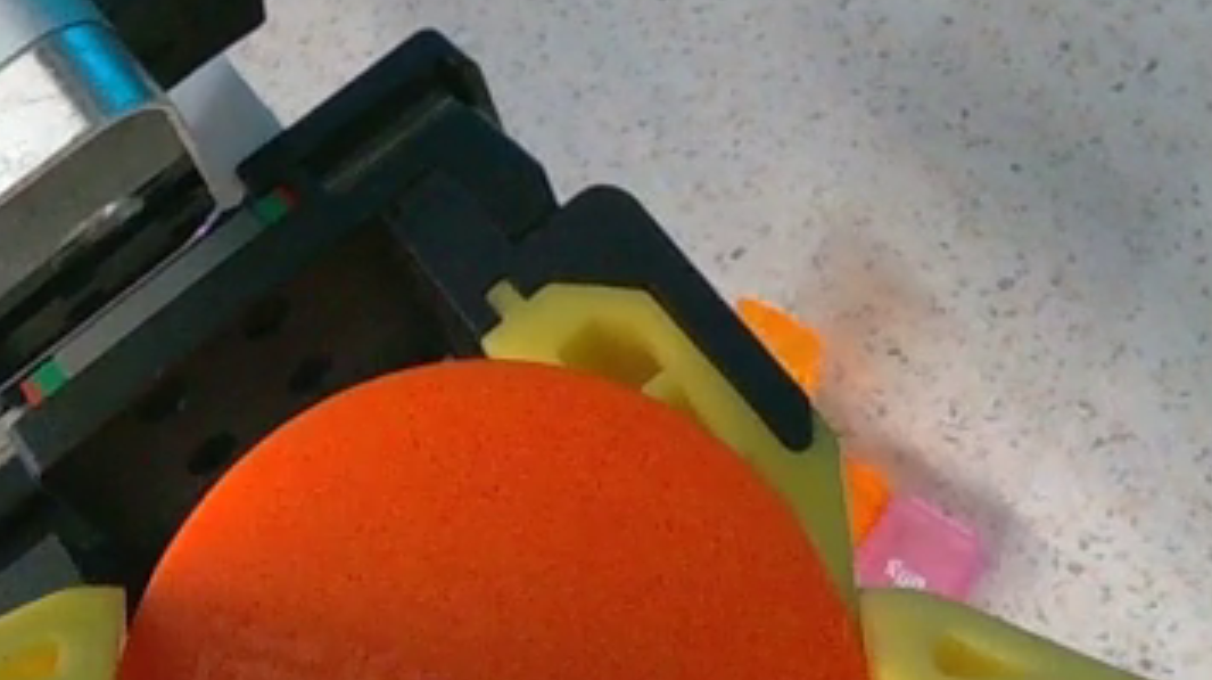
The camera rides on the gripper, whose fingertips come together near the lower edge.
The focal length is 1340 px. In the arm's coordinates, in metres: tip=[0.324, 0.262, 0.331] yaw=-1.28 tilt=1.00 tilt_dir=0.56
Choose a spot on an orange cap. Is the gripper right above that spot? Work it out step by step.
Orange cap: at (496, 657)
Where the gripper would land: (502, 674)
Gap right in the image ≈ 0.007 m
Gap up in the image ≈ -0.001 m
Image right, in the arm's axes = (cos(yaw), sin(yaw)) = (cos(-1.28), sin(-1.28)) = (0.287, -0.958)
Image up, in the arm's axes = (-sin(yaw), cos(yaw)) = (0.958, 0.287)
Move = gap right · image right + gap up · image up = 0.007 · (0.287, -0.958) + (-0.001) · (0.958, 0.287) = (0.001, -0.007) m
New position = tip + move = (0.324, 0.262) + (0.001, -0.007) = (0.325, 0.255) m
Distance to move = √(0.001² + (-0.007)²) = 0.007 m
Lined up (within 0.02 m)? 0.007 < 0.02, so yes
